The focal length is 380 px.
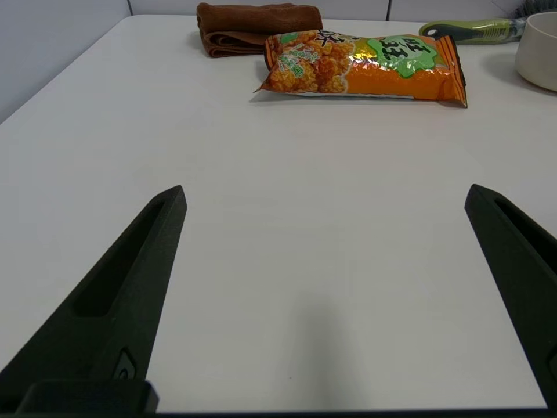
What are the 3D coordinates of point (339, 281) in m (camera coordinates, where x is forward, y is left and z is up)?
(0.217, -0.036, -0.043)

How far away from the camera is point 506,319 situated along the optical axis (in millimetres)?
194

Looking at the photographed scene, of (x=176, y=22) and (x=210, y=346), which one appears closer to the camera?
(x=210, y=346)

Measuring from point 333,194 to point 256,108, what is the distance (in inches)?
5.86

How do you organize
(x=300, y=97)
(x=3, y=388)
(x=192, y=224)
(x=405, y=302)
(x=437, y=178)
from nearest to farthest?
(x=3, y=388)
(x=405, y=302)
(x=192, y=224)
(x=437, y=178)
(x=300, y=97)

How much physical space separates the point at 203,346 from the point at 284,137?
20.0 cm

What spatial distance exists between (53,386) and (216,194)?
0.223 meters

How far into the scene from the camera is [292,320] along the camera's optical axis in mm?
200

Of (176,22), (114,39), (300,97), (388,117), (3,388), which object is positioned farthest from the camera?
(176,22)

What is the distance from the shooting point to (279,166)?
30.2cm

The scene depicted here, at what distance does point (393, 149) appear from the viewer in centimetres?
31.7

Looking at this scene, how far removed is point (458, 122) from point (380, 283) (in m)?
0.215

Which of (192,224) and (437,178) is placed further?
(437,178)

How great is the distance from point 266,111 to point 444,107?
0.181 metres

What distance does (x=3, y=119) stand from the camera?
1.253 feet

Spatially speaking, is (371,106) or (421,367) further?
(371,106)

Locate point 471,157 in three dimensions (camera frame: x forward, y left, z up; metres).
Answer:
(0.306, -0.164, 0.044)

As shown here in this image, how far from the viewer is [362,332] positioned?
192 mm

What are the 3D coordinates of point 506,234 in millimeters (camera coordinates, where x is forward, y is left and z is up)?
(95, -60, -7)

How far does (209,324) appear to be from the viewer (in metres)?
0.200

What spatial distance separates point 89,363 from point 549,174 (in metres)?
0.338

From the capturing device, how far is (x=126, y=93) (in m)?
0.405

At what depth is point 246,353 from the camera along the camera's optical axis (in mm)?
187
